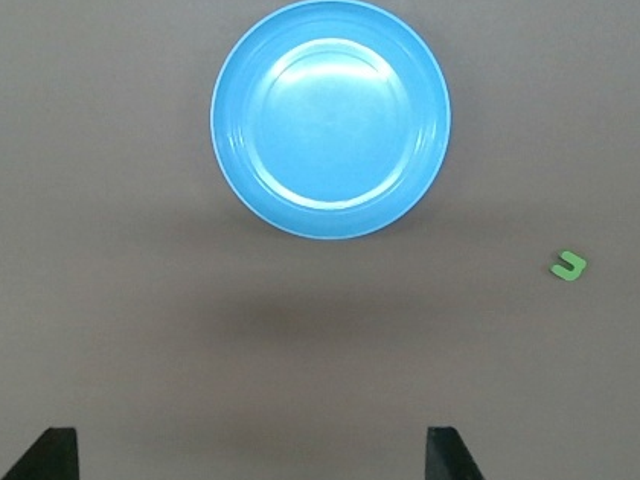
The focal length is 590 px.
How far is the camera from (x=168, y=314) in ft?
1.802

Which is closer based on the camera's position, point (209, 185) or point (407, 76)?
point (407, 76)

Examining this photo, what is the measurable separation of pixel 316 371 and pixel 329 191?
6.78 inches

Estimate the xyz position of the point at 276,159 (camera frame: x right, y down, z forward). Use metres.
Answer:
(-0.038, -0.070, 0.508)

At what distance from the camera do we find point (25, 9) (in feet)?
1.598

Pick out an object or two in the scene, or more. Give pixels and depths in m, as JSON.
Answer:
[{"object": "blue plate", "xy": [329, 119], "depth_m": 0.501}]

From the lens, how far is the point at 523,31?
0.488 meters

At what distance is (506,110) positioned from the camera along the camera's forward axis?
50.4 cm

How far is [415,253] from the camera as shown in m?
0.533

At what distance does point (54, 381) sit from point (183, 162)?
0.835 feet

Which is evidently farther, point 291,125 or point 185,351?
point 185,351

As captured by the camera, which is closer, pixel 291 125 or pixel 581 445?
pixel 291 125

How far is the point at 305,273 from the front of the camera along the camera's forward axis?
53.8 cm

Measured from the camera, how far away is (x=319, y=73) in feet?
1.614

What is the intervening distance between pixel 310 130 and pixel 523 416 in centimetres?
33.4

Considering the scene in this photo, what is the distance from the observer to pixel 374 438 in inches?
22.65

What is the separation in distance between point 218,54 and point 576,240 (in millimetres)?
352

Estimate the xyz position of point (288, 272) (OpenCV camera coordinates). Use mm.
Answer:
(-29, 29, 539)
